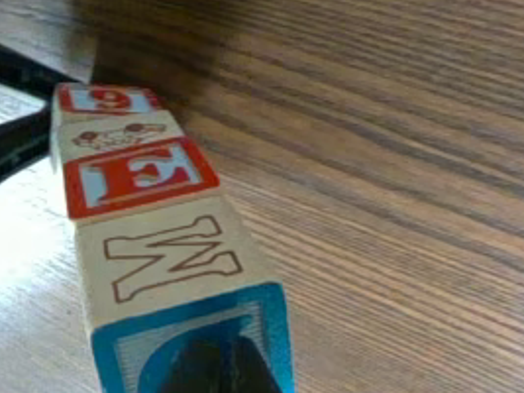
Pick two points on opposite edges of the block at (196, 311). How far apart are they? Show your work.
Actual span ≈ 2.9 cm
Opposite edges: (91, 337), (282, 291)
Apparent span = √((282 - 91)² + (337 - 291)²) = 196 px
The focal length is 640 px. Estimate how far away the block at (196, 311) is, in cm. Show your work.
Distance = focal length · actual span / apparent span = 640 · 2.9 / 196 = 9.5 cm
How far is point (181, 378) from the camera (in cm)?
7.7
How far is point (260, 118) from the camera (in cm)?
18.7
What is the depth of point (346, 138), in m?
0.176
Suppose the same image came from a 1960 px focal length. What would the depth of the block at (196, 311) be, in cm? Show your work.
Distance = focal length · actual span / apparent span = 1960 · 2.9 / 196 = 29.0 cm
